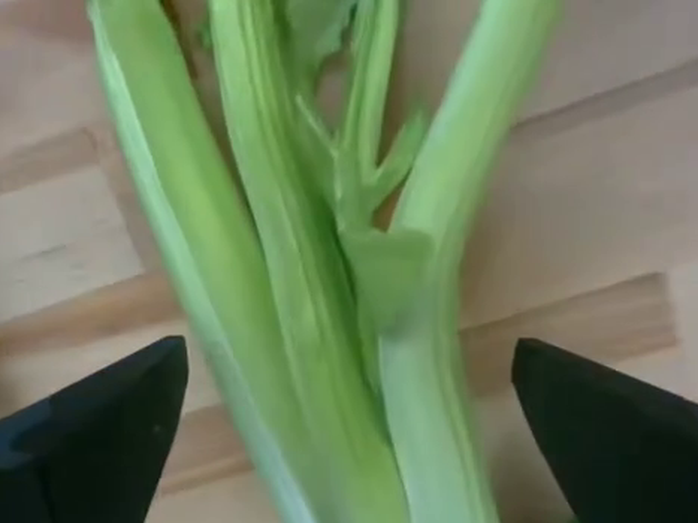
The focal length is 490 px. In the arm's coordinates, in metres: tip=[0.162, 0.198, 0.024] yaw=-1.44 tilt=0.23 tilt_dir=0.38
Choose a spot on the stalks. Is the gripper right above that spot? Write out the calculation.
Stalks: pixel (320, 301)
Spot straight below the gripper: (353, 358)
Error right in the picture ≈ -0.007 m
Error up in the picture ≈ 0.014 m
Picture right, in the arm's axes = (cos(yaw), sin(yaw)) = (cos(-1.44), sin(-1.44)) = (0.130, -0.991)
Picture up, in the arm's axes = (-sin(yaw), cos(yaw)) = (0.991, 0.130)
Move = error right · picture right + error up · picture up = -0.007 · (0.130, -0.991) + 0.014 · (0.991, 0.130) = (0.013, 0.009) m
New position = tip + move = (0.162, 0.198) + (0.013, 0.009) = (0.175, 0.207) m
Length of the move = √(0.013² + 0.009²) = 0.016 m
Lined up (within 0.02 m)? 0.016 < 0.02, so yes
